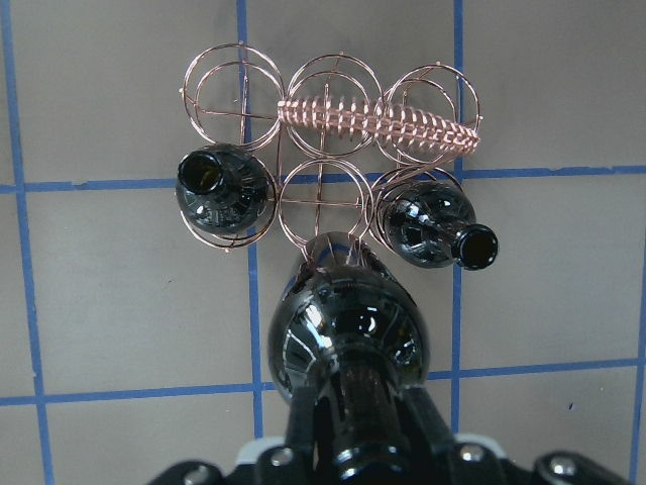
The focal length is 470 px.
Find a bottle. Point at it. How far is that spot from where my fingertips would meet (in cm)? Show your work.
Where the fingertips would meet: at (360, 415), depth ≈ 16.0 cm
Bottle: at (427, 216), depth ≈ 35.8 cm
Forward = object depth - fingertip depth = 35.8 - 16.0 = 19.8 cm
Right of the fingertips ≈ 6.5 cm
Down from the fingertips ≈ -7.8 cm
Distance = sqrt(forward^2 + right^2 + down^2) = sqrt(19.8^2 + 6.5^2 + (-7.8)^2) = 22.3 cm
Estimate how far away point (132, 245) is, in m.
0.515
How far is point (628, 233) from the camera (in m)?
0.561
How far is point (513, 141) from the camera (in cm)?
53.6
